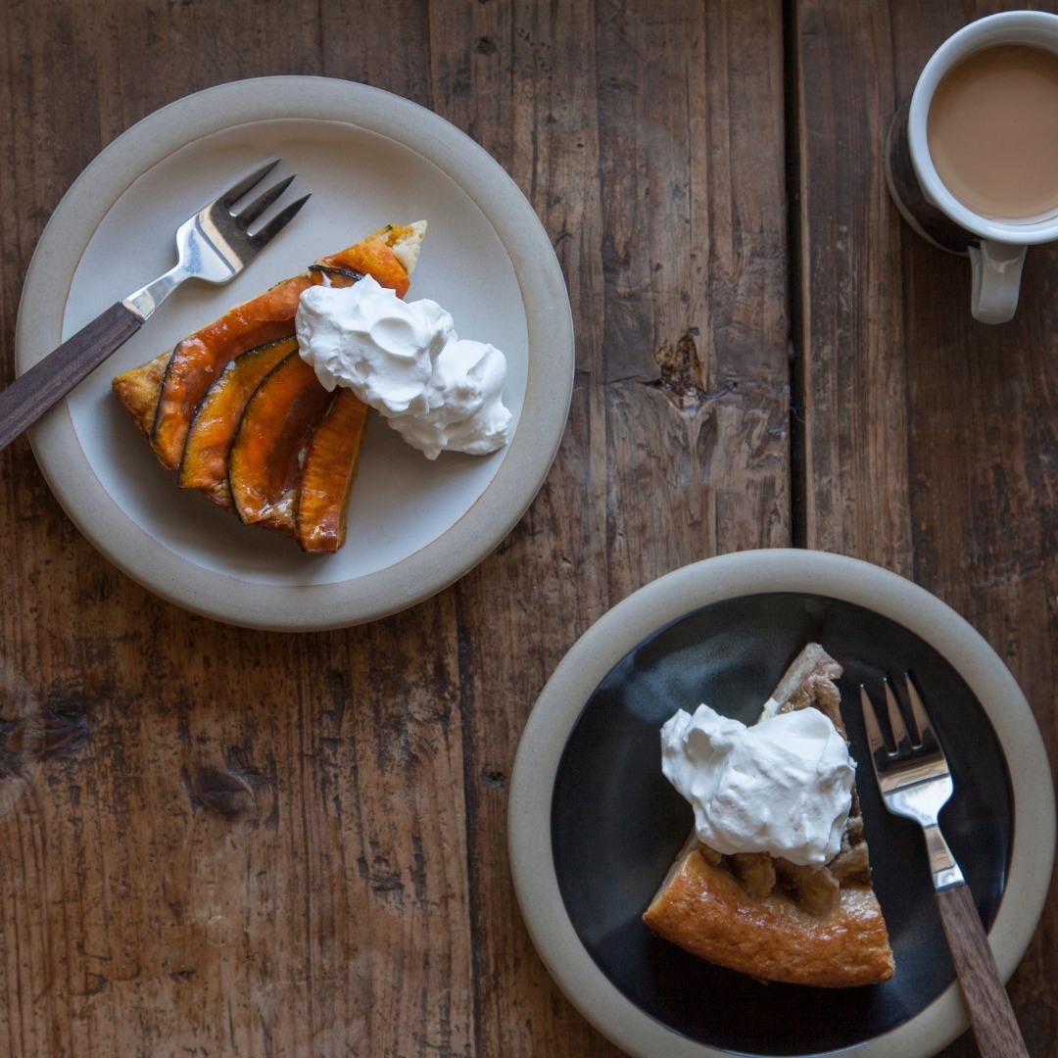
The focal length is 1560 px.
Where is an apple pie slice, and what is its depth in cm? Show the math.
Location: (780, 890)
Endpoints: (767, 980), (815, 644)
Size in pixels = √((815 − 767)² + (980 − 644)²) = 339 px
Physical size ≈ 12.9 cm
Distance = focal length × physical size ÷ size in pixels = 1560 × 12.9 ÷ 339 = 59.4 cm
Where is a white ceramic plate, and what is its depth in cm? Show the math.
Location: (343, 209)
Endpoints: (292, 77), (309, 627)
Size in pixels = √((309 − 292)² + (627 − 77)²) = 550 px
Physical size ≈ 21.6 cm
Distance = focal length × physical size ÷ size in pixels = 1560 × 21.6 ÷ 550 = 61.3 cm
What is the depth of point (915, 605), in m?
0.614
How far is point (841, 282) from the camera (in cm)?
64.7
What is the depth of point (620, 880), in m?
0.614
